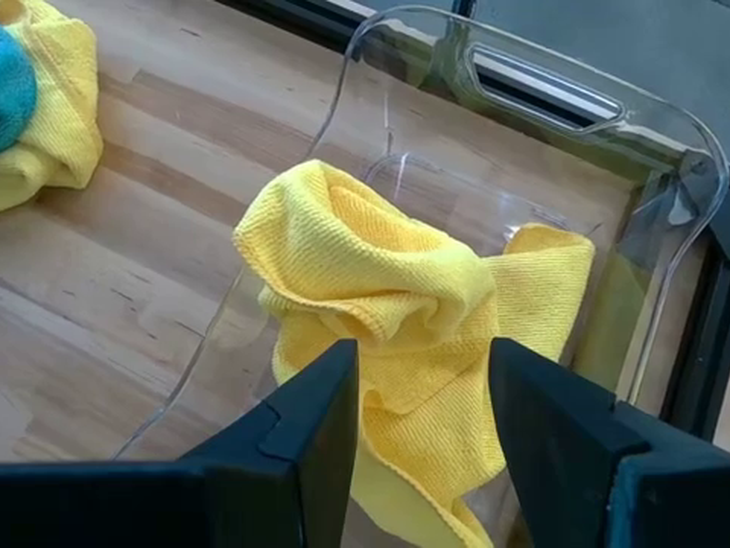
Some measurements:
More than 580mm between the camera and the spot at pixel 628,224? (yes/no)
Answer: no
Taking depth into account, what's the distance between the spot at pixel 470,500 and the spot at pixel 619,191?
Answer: Estimated: 210mm.
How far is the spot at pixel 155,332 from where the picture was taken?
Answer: The camera is 283mm from the spot at pixel 155,332.
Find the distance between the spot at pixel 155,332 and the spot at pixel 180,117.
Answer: Around 139mm, point to point.
